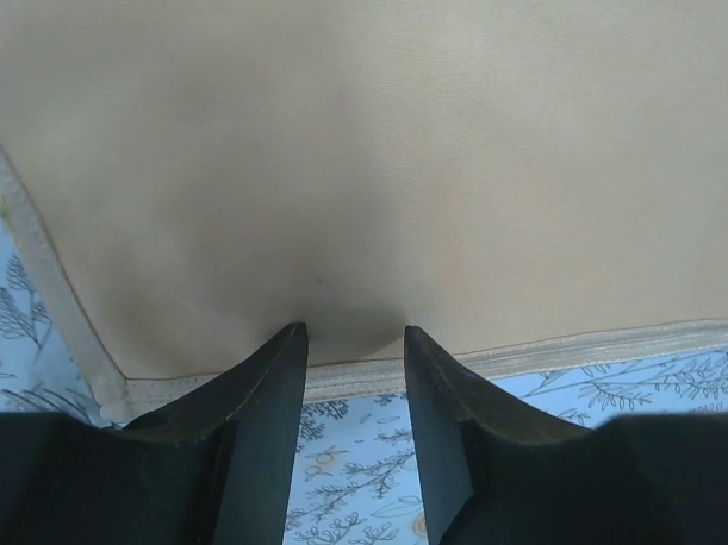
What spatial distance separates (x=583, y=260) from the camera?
0.505ft

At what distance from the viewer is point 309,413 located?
6.87 inches

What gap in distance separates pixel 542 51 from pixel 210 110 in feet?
0.265

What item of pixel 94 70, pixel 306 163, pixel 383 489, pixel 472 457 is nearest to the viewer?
pixel 472 457

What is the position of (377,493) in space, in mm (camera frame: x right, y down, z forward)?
(6, 102, 214)

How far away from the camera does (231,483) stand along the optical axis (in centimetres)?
6.4

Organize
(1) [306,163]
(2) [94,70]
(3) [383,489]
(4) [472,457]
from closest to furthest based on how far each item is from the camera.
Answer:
(4) [472,457]
(2) [94,70]
(1) [306,163]
(3) [383,489]

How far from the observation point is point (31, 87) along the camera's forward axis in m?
0.099

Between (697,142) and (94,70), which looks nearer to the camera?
(94,70)

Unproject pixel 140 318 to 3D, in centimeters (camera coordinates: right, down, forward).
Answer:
(-6.7, 1.4, 13.8)

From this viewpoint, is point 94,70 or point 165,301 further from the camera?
point 165,301

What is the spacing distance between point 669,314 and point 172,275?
17.6 cm

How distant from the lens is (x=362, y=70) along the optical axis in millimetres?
109

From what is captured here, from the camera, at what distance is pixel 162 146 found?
0.366 feet

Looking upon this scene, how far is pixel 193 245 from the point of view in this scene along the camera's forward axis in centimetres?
12.8

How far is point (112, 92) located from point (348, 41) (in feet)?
0.177

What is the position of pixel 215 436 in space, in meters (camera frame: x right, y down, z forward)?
(-0.020, 0.022, 0.062)

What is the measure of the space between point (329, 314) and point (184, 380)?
0.054 meters

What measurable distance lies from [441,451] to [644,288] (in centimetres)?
12.3

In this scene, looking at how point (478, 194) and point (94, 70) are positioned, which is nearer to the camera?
point (94, 70)

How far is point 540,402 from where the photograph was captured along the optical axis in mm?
194

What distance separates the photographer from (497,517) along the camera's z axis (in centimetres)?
5.8

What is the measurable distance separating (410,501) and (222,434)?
18.7 centimetres
